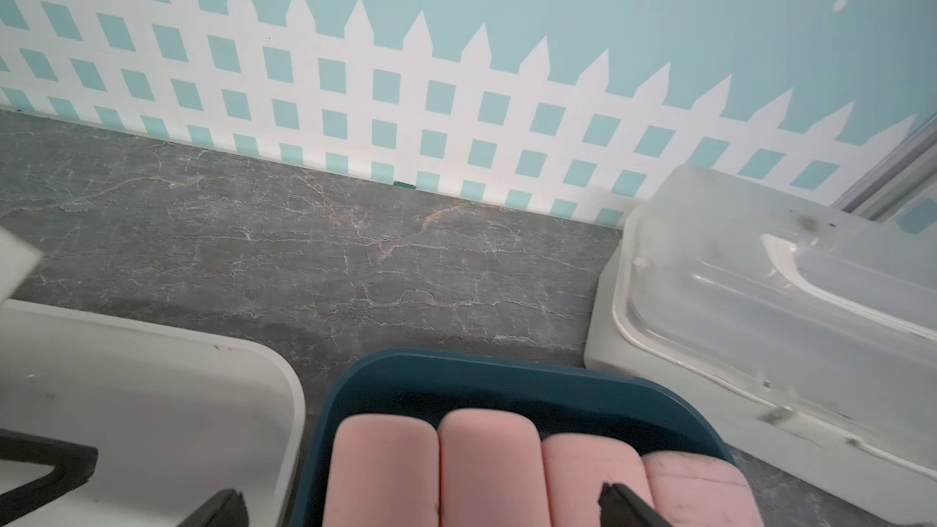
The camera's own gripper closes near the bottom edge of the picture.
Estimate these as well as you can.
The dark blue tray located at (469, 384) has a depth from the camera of 25 cm.
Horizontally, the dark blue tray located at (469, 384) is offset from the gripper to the right.
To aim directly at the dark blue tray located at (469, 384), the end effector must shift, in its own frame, down.
